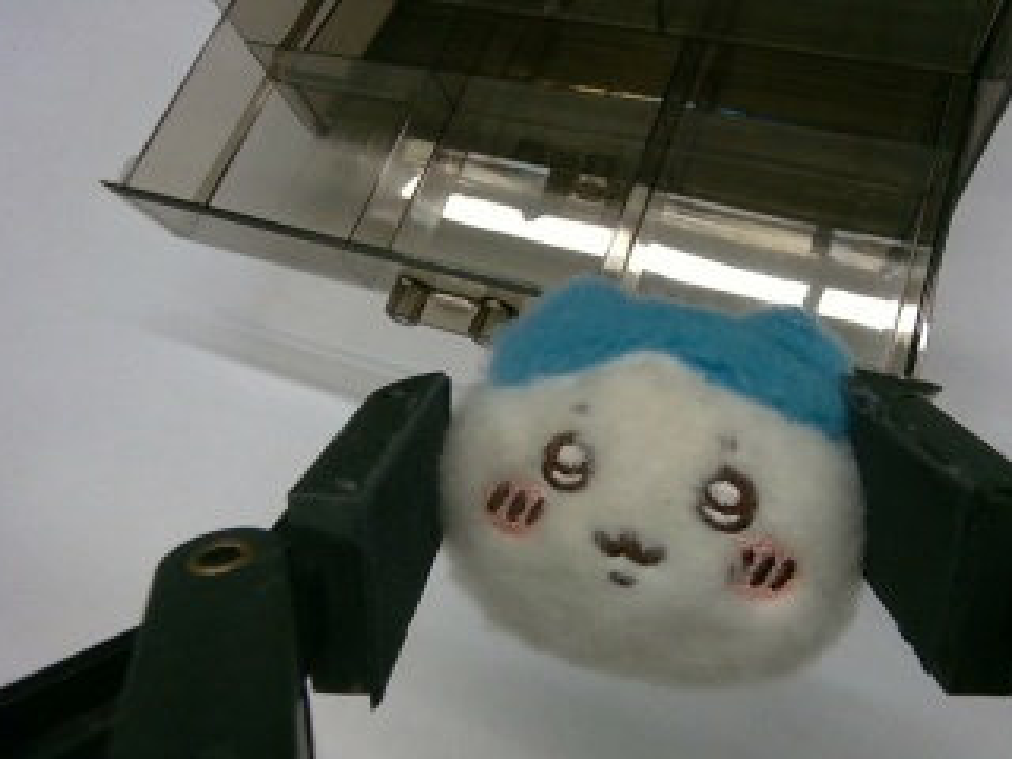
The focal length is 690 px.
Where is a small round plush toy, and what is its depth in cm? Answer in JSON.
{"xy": [653, 485], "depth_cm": 7.6}
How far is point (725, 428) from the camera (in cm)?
7.5
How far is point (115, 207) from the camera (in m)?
0.280
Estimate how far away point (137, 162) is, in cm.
19.9
